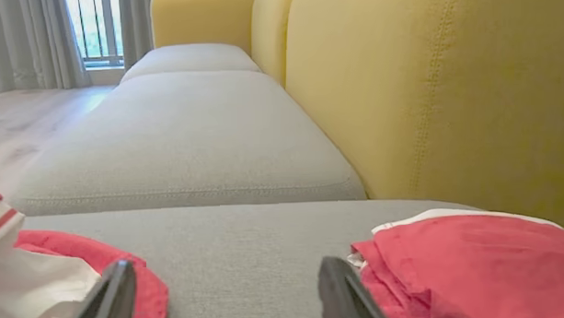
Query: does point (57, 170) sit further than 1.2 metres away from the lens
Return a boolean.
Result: False
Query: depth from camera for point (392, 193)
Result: 0.703 metres.
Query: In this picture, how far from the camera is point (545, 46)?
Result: 0.610 metres.
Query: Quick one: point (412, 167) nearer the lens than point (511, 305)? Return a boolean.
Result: False
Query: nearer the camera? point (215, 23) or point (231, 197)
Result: Point (231, 197).
